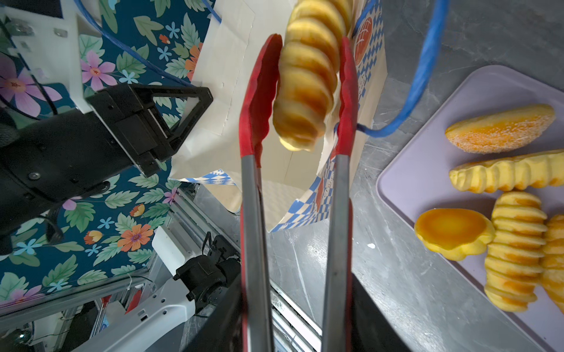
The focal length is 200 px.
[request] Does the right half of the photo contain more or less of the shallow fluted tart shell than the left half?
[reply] more
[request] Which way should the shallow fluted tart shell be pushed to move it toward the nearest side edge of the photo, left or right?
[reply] right
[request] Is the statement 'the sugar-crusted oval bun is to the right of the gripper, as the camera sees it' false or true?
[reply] true
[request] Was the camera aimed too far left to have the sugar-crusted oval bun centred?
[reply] yes
